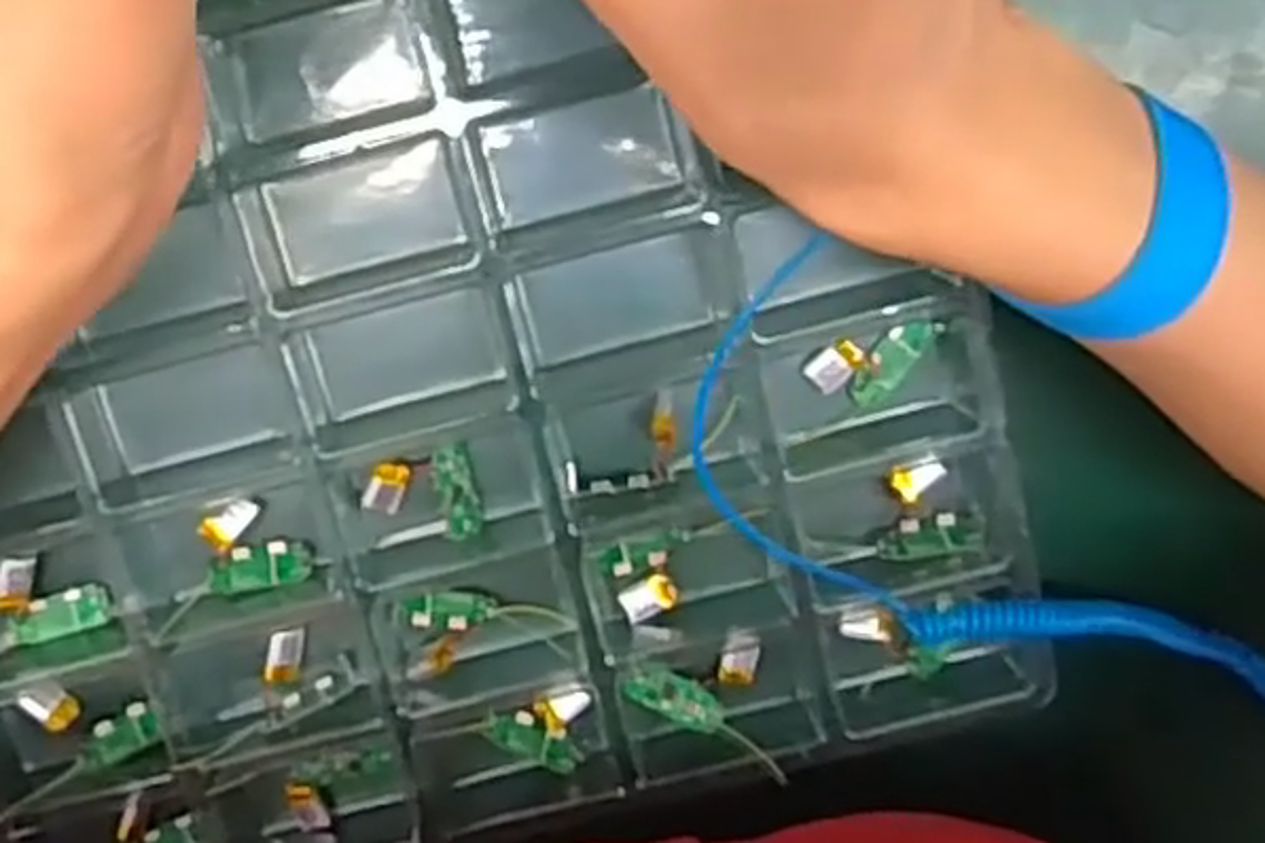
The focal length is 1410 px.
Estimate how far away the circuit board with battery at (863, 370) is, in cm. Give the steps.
Opposite edges: (802, 367), (943, 330)
Real size ≈ 3.9 cm
Apparent size = √((943 - 802)² + (367 - 330)²) = 146 px
Depth = focal length × real size / apparent size = 1410 × 3.9 / 146 = 37.7 cm
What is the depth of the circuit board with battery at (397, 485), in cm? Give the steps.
Opposite edges: (360, 500), (483, 500)
Real size ≈ 3.3 cm
Apparent size = 483 - 360 = 123 px
Depth = focal length × real size / apparent size = 1410 × 3.3 / 123 = 37.8 cm
